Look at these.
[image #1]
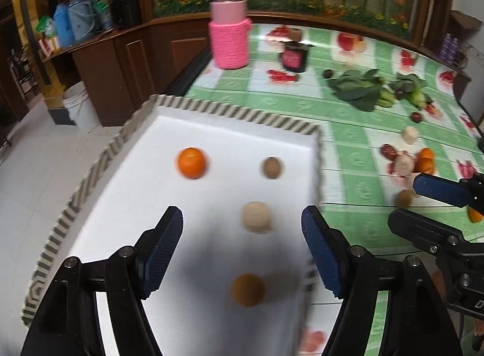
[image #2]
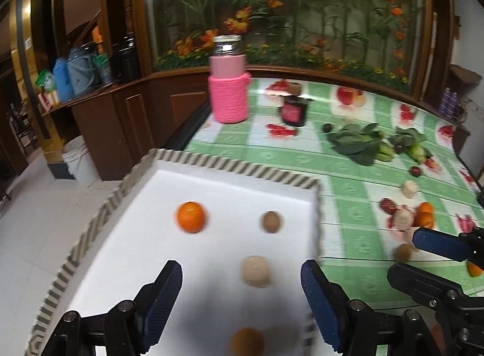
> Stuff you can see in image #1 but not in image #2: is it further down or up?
Down
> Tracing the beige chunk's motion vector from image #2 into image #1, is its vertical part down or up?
Up
